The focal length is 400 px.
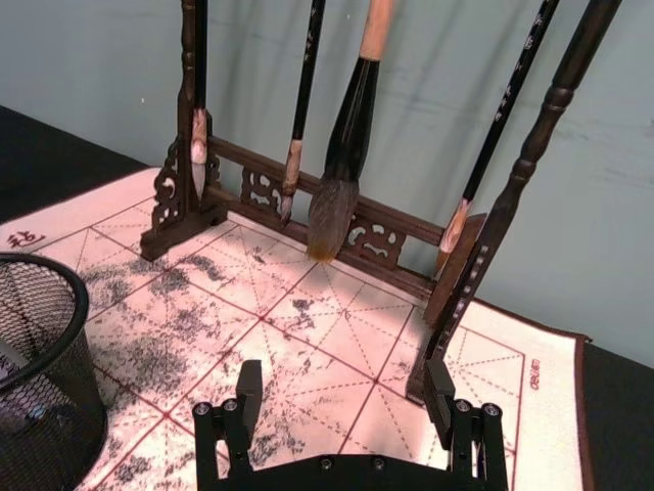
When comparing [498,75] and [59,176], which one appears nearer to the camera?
[498,75]

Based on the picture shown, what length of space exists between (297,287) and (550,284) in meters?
0.225

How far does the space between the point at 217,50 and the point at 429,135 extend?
0.743 ft

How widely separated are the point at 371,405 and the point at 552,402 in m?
0.140

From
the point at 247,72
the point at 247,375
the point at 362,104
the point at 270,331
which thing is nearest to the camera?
the point at 247,375

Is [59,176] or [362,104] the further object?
[59,176]

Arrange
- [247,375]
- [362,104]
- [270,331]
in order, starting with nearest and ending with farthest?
[247,375] → [362,104] → [270,331]

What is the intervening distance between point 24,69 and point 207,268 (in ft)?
1.373

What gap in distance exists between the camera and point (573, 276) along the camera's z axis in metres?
0.346

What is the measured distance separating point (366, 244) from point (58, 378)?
0.676 ft

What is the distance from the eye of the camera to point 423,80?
0.333m

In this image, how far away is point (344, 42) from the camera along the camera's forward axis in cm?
34.5

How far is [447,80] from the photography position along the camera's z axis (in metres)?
0.326

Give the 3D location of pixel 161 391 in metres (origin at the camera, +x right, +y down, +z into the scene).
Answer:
(-0.102, 0.091, 0.250)

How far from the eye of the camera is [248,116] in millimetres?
416

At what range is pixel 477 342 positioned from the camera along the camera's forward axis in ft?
1.097

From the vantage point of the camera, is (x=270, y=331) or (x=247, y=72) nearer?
(x=270, y=331)

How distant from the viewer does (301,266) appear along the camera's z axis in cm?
37.8

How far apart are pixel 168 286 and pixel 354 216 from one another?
0.162 meters

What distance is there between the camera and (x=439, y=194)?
0.368m

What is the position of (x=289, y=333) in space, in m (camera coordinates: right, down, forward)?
(-0.027, 0.068, 0.307)

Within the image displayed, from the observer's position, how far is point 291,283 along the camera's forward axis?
0.355 m

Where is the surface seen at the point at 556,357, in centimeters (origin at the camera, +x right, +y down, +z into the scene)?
(19.4, 9.4, 33.4)
